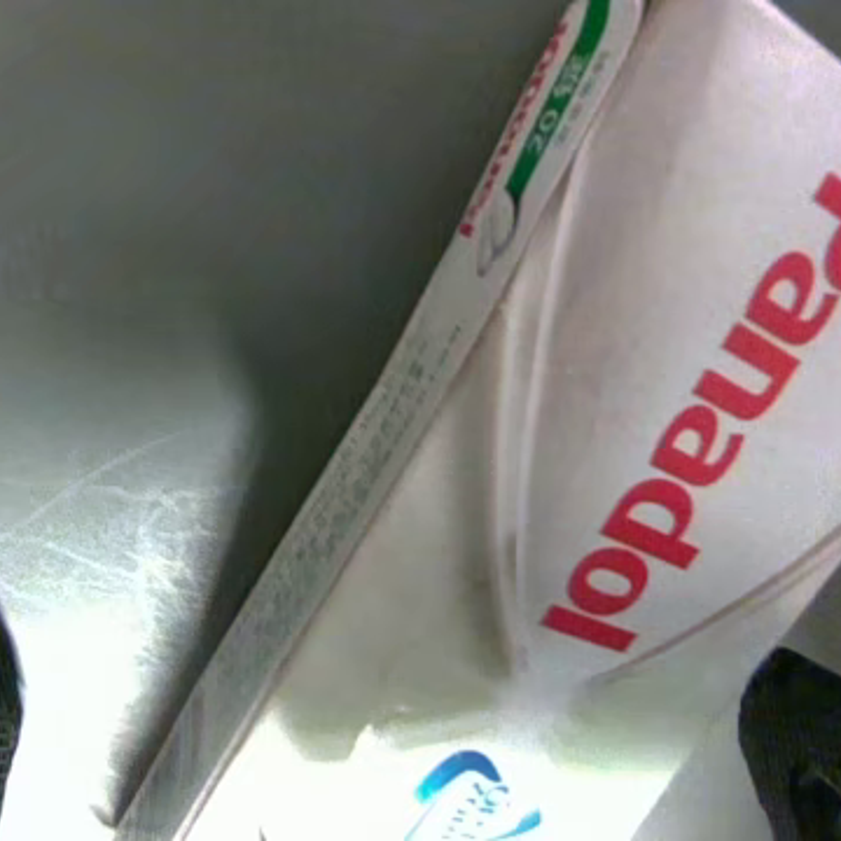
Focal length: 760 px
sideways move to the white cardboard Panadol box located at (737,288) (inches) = right: 1.3
